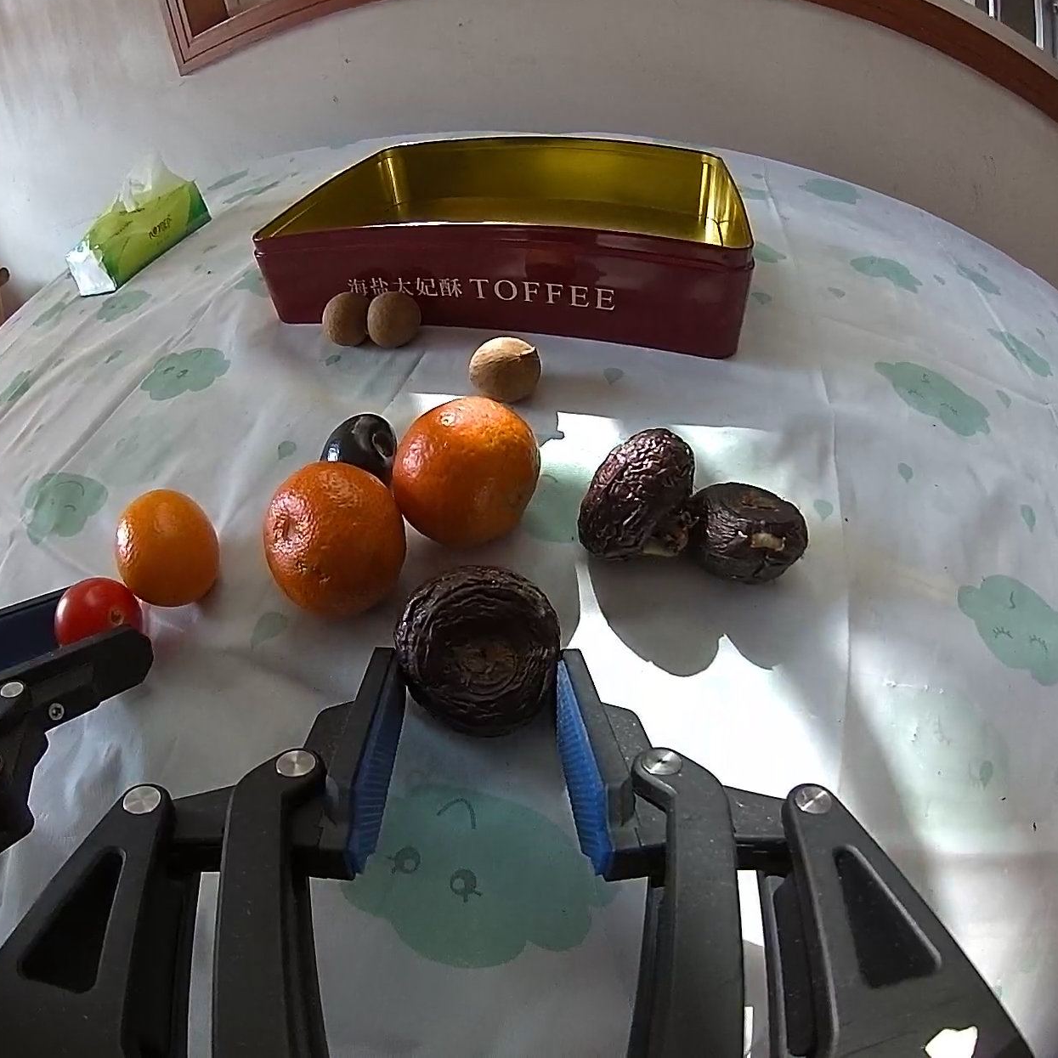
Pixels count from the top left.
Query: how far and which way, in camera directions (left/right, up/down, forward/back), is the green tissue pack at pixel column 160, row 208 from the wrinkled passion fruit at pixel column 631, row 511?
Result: Left: 13.5 inches / up: 12.0 inches / forward: 9.5 inches
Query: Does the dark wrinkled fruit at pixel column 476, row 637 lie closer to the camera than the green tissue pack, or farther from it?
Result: Closer
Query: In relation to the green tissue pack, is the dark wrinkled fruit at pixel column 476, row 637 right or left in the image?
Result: Right
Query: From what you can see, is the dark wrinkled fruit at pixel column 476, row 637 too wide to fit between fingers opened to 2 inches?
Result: Nope
